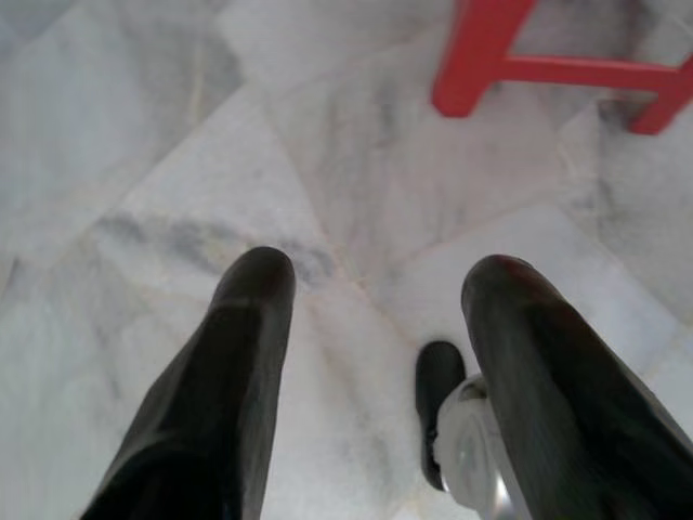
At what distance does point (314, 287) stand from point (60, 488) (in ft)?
1.604

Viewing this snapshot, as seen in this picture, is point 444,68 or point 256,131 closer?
point 444,68

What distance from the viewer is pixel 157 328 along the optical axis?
67.3 centimetres

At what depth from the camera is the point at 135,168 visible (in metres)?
0.717

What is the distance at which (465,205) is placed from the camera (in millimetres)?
657

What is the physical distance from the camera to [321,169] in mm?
683

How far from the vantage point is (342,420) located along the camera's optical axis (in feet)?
2.068

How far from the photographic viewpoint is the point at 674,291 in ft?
2.039

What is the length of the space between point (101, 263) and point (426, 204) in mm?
520

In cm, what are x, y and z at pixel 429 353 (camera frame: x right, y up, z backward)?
(11.3, -13.4, -62.5)

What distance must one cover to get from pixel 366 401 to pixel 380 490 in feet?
0.403

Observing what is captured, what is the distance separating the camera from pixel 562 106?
0.668 meters

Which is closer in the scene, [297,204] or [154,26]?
[297,204]

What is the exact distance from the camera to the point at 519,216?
25.59 inches

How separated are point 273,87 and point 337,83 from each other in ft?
0.342

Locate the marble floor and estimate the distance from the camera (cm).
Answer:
(164, 164), 71.0 cm

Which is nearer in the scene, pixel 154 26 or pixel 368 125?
pixel 368 125

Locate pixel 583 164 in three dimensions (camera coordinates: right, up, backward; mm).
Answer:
(350, 143, -654)
